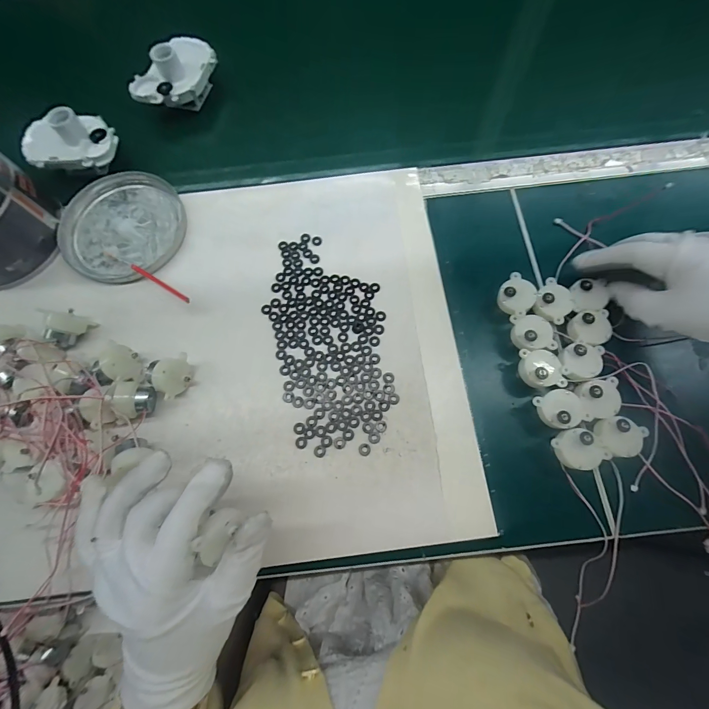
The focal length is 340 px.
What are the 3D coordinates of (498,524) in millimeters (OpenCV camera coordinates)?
(119, 141, 278)

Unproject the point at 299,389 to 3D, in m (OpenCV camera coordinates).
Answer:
(-0.052, 0.033, 0.315)

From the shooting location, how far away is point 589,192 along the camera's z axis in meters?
0.368

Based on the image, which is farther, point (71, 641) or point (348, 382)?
point (71, 641)

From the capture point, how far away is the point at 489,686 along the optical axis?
0.192 metres

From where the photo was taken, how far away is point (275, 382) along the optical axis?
316 millimetres

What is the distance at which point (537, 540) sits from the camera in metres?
0.275

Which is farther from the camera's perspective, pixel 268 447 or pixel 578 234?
pixel 578 234

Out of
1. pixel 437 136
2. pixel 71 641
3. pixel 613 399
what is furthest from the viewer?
pixel 437 136

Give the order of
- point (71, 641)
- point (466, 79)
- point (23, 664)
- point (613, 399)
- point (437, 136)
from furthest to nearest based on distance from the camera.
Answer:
1. point (437, 136)
2. point (466, 79)
3. point (71, 641)
4. point (23, 664)
5. point (613, 399)

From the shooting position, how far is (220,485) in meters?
0.206

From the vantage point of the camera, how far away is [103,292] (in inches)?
13.71

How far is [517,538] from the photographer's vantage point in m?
0.274

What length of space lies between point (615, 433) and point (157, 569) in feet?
1.102

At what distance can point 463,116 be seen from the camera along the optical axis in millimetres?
870

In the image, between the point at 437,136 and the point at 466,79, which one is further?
the point at 437,136

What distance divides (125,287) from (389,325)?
27.0 centimetres

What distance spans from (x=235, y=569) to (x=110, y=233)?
0.365 metres

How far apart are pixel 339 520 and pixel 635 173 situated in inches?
18.82

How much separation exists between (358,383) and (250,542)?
0.156m

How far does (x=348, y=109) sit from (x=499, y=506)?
3.121 feet

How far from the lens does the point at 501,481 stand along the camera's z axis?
0.291 metres

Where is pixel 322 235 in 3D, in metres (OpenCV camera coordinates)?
(-0.035, -0.128, 0.361)
